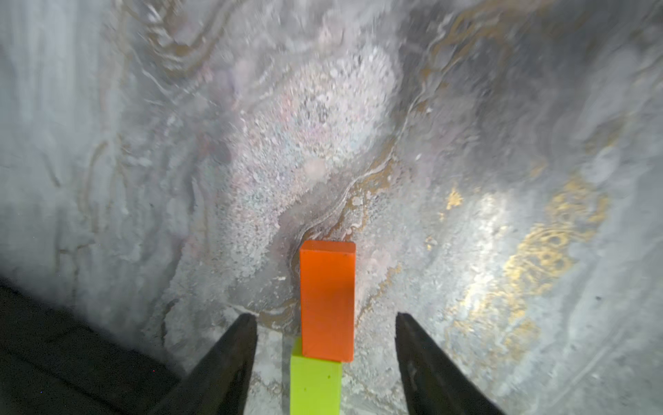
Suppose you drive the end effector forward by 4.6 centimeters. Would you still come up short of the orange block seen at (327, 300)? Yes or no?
No.

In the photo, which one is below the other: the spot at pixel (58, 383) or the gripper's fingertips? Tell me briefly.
In the photo, the spot at pixel (58, 383) is below the gripper's fingertips.

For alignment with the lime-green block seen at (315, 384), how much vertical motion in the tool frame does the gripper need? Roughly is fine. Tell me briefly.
The lime-green block seen at (315, 384) is 7 centimeters down.

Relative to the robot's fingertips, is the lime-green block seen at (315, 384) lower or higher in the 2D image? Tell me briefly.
In the 2D image, the lime-green block seen at (315, 384) appears lower than the robot's fingertips.

